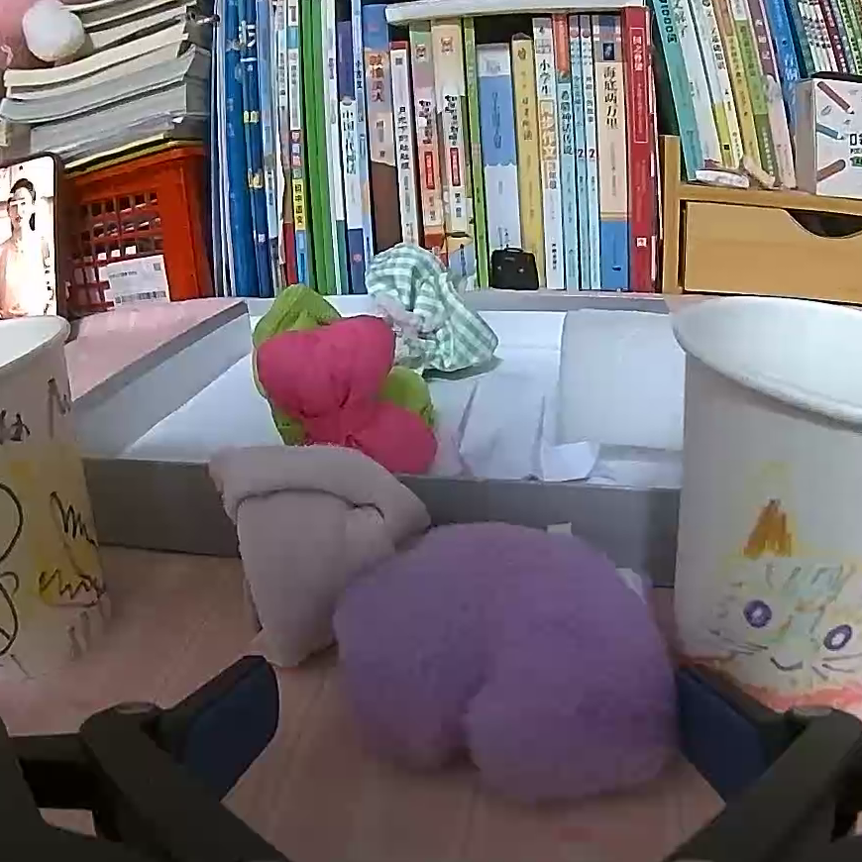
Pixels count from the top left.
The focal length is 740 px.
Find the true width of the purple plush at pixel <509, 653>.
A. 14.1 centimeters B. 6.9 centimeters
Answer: B. 6.9 centimeters
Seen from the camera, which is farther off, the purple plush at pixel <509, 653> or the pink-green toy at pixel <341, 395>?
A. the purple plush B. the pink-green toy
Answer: B. the pink-green toy
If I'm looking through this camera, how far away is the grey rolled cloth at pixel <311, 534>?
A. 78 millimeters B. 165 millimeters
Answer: B. 165 millimeters
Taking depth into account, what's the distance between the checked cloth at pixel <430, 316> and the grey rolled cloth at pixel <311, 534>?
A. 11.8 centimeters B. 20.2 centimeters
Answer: B. 20.2 centimeters
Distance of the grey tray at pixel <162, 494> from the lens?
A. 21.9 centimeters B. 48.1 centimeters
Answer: A. 21.9 centimeters
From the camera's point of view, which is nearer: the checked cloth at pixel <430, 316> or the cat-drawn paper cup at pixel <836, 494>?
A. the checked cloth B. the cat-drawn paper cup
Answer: B. the cat-drawn paper cup
